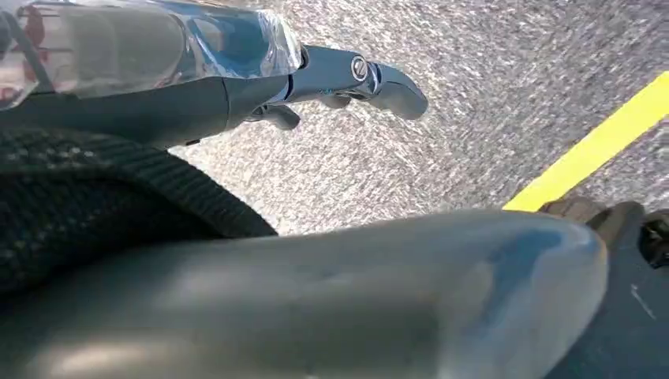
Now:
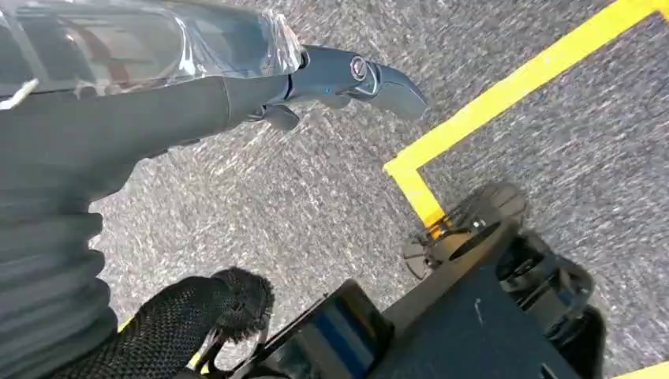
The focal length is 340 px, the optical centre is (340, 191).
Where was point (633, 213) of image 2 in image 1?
out of view
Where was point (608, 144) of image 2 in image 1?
out of view
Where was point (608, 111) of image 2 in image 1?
out of view
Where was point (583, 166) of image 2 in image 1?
out of view
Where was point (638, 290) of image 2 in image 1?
out of view
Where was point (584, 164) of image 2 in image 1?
out of view
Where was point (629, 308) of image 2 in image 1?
out of view
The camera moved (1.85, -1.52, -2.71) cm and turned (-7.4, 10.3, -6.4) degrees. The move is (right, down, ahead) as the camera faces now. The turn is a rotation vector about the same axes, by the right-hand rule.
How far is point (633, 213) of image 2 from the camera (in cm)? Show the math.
Same point in image 1: out of view, so can't triangulate
Depth by eye ≈ 33.8 cm
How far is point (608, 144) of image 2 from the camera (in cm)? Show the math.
Same point in image 1: out of view, so can't triangulate
Depth by eye ≈ 34.3 cm
